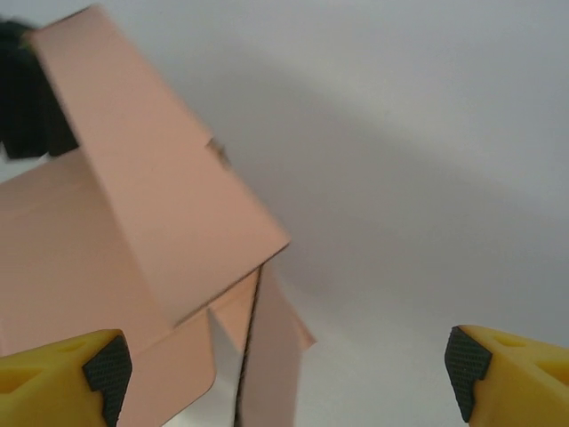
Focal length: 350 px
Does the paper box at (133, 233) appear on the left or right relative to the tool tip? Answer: Left
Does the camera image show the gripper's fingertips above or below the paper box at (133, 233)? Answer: Below
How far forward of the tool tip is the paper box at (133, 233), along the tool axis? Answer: Approximately 3.3 cm
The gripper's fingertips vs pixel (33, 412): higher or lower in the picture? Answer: Higher
